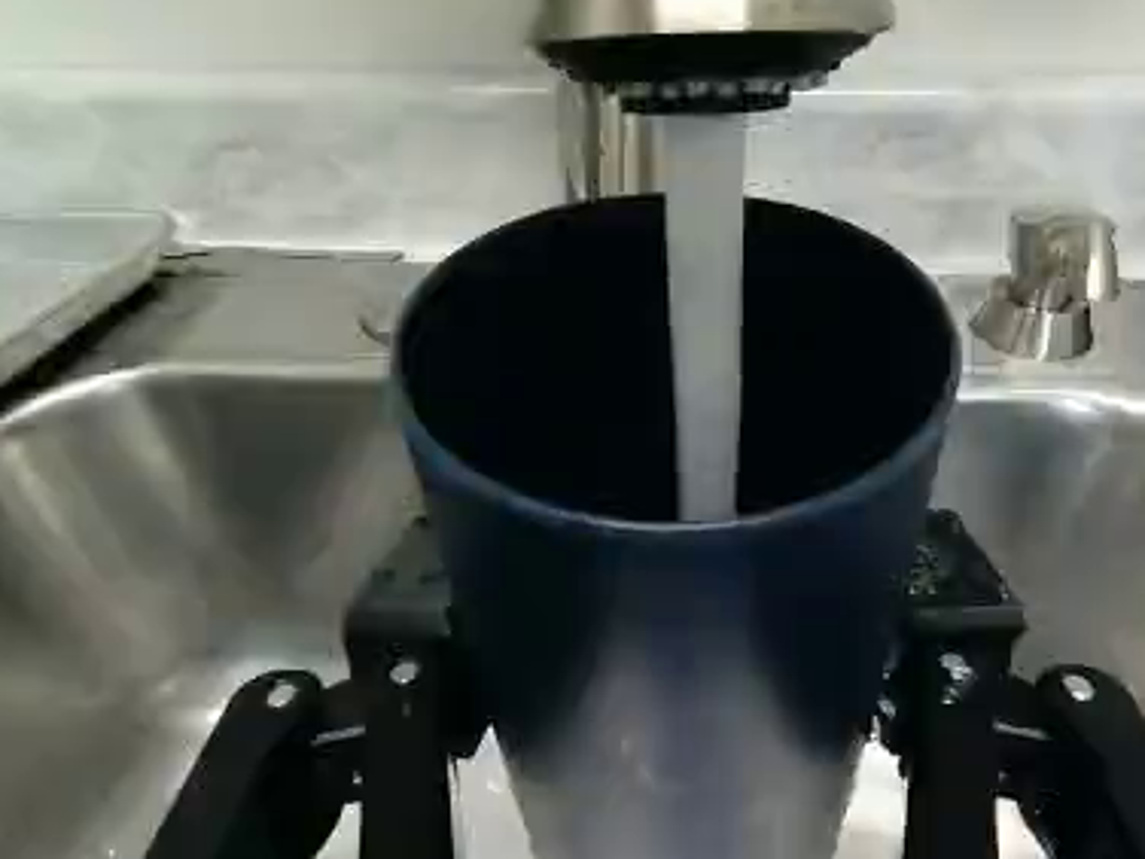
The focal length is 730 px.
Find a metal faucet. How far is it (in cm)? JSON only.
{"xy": [1033, 312], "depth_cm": 33.3}
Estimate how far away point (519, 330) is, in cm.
12.4
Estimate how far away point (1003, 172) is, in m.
0.389
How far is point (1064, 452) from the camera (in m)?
0.318
